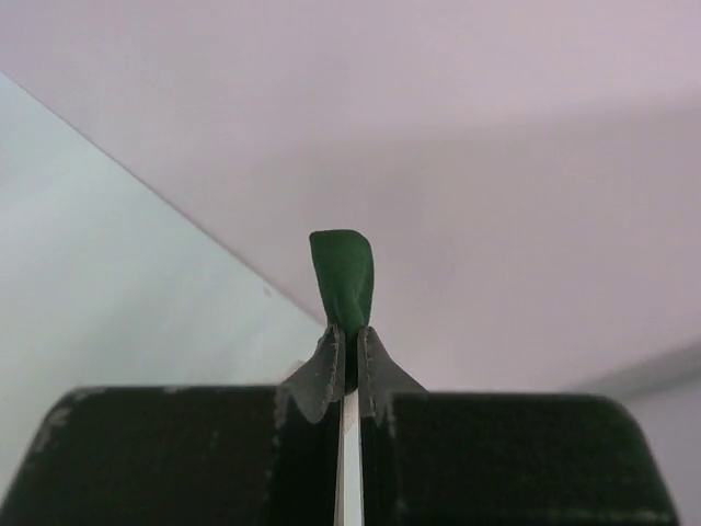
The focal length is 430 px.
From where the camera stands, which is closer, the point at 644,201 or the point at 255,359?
the point at 644,201

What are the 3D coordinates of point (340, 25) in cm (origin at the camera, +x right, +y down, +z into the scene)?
(-1.3, -19.5, 34.5)

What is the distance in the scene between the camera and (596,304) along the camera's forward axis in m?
0.418

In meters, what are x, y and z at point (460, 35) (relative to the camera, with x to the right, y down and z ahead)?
(0.080, -0.177, 0.325)

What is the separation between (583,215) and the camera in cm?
37.5

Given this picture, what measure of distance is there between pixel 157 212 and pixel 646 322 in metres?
0.520

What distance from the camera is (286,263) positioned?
1.613ft

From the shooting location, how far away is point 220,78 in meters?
0.393

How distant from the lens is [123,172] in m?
0.467

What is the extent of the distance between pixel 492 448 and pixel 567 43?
35.7cm

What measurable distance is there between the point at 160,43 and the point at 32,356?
30.4 cm

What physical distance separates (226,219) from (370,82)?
22.2cm

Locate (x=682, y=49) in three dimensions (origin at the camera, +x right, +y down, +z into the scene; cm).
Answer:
(22.6, -14.9, 29.2)

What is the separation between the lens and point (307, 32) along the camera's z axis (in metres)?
0.354

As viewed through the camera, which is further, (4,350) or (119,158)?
(119,158)

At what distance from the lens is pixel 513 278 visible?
42.8 centimetres

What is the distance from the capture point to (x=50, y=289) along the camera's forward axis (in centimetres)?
39.8

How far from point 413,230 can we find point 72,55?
0.379 meters

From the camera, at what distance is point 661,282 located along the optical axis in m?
0.389

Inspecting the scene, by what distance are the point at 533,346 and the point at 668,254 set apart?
158 mm

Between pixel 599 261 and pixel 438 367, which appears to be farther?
pixel 438 367
